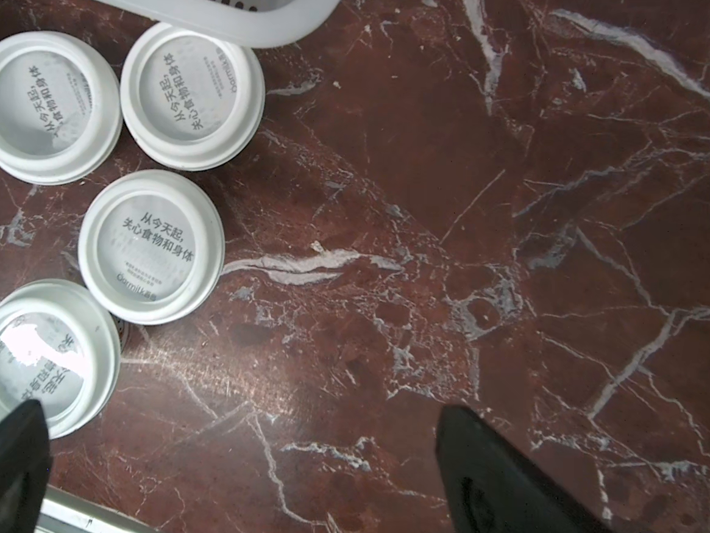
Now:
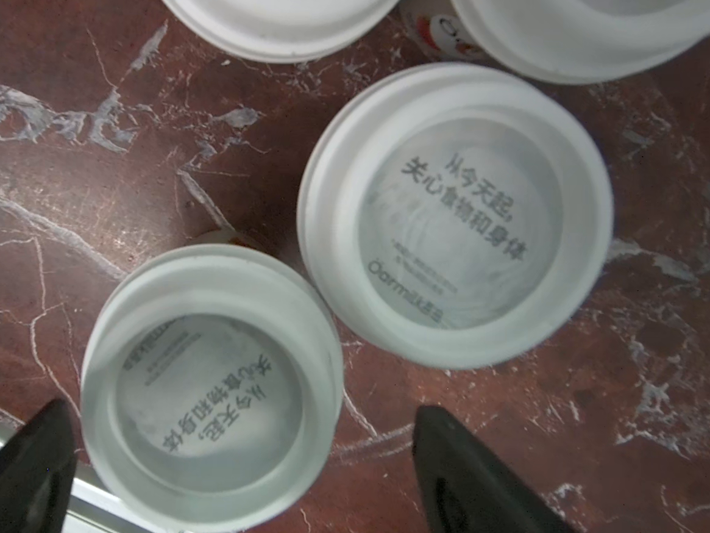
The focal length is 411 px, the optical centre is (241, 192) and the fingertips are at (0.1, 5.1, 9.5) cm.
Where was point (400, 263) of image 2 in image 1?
[129, 272]
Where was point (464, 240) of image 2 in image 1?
[160, 255]
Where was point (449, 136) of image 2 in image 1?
[138, 205]
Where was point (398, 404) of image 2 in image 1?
[228, 391]
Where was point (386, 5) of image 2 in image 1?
[103, 148]
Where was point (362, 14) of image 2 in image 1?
[86, 155]
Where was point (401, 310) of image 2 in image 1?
[133, 297]
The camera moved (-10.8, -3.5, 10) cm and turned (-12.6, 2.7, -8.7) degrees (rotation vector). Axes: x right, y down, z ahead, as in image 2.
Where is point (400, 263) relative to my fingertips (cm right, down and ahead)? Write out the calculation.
Match in image 1: (129, 272)
Lens distortion: small
With the camera's turn undone = (129, 272) rotated by (12.6, -2.7, 8.7) degrees = (106, 162)
Disparity in x = 106 − 400 = -294 px
Pixels from centre = 106 − 241 = -135 px
Depth = (focal length × move right − pixels from centre × move ahead) ÷ disparity = (411 × (-10.8) − (-135) × 10) ÷ (-294) = (-4438.8 − (-1350)) ÷ (-294) = -3088.8 ÷ (-294) = 10.5 cm
Right of the camera = (x − centre x) × depth ÷ focal length = (400 − 241) × 10.5 ÷ 411 = 4.1 cm
Down from the camera = (y − centre y) × depth ÷ focal length = (263 − 192) × 10.5 ÷ 411 = 1.8 cm
From the fingertips = (right, down, depth) − fingertips = (4.1, 1.8, 10.5) − (0.1, 5.1, 9.5) = (4.0, -3.3, 1.0) cm
Between the fingers? no
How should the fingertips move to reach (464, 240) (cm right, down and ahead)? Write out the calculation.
Match in image 1: (160, 255)
Lens distortion: small
With the camera's turn undone = (160, 255) rotated by (12.6, -2.7, 8.7) degrees = (138, 150)
Disparity in x = 138 − 464 = -326 px
Pixels from centre = 138 − 241 = -103 px
Depth = (focal length × move right − pixels from centre × move ahead) ÷ disparity = (411 × (-10.8) − (-103) × 10) ÷ (-326) = (-4438.8 − (-1030)) ÷ (-326) = -3408.8 ÷ (-326) = 10.5 cm
Right of the camera = (x − centre x) × depth ÷ focal length = (464 − 241) × 10.5 ÷ 411 = 5.7 cm
Down from the camera = (y − centre y) × depth ÷ focal length = (240 − 192) × 10.5 ÷ 411 = 1.2 cm
From the fingertips = (right, down, depth) − fingertips = (5.7, 1.2, 10.5) − (0.1, 5.1, 9.5) = (5.6, -3.9, 1.0) cm
Between the fingers? no
